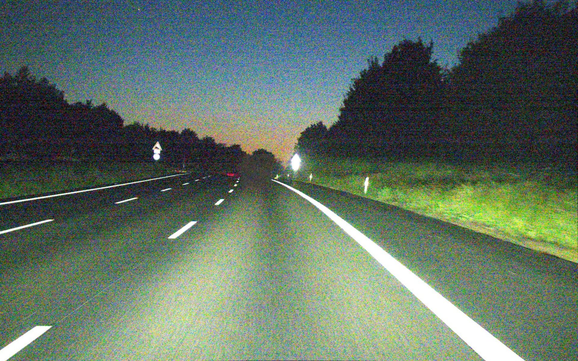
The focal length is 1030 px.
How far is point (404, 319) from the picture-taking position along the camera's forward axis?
402 inches

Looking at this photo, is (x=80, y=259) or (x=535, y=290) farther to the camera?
(x=80, y=259)

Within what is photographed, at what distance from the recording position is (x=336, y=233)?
22.9m

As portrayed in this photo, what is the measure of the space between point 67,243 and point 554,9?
3370 cm

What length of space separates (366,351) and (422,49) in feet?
232

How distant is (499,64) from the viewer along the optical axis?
45.4 metres

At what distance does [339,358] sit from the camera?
26.8 ft

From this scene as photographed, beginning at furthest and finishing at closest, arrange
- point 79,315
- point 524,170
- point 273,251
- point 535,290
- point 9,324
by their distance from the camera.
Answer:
point 524,170 → point 273,251 → point 535,290 → point 79,315 → point 9,324

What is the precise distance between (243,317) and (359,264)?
5.67m

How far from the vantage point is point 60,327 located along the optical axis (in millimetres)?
9634

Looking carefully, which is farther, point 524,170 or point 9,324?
point 524,170

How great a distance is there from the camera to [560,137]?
29.7 meters

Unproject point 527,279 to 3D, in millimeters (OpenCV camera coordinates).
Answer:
(3237, 1371, 13906)

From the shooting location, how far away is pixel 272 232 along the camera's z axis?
2281 cm

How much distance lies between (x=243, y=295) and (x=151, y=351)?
3608 millimetres

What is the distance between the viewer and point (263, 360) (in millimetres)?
8058

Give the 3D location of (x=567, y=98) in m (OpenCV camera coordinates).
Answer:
(7.99, -2.23, 29.43)

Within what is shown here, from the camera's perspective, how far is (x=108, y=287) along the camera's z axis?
500 inches

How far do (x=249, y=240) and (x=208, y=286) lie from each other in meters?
7.87

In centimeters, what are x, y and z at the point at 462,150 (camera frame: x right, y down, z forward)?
(821, -121, 4818)

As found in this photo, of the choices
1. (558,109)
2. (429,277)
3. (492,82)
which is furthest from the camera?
(492,82)

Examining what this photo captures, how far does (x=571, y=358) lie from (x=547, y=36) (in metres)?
40.1

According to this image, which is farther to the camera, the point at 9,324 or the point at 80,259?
the point at 80,259
